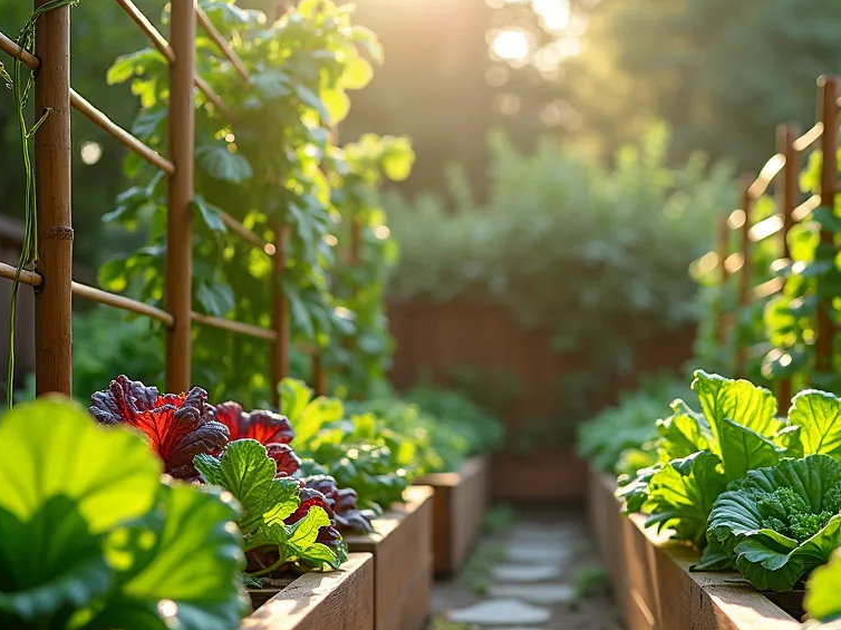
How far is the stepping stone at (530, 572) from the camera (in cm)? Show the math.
Opposite edges: (491, 573), (560, 573)
Actual size: about 38.1 cm
Size in the image = 560 - 491 = 69 px
Focal length: about 970 px
Depth = focal length * actual size / size in the image = 970 * 38.1 / 69 = 535.6 cm
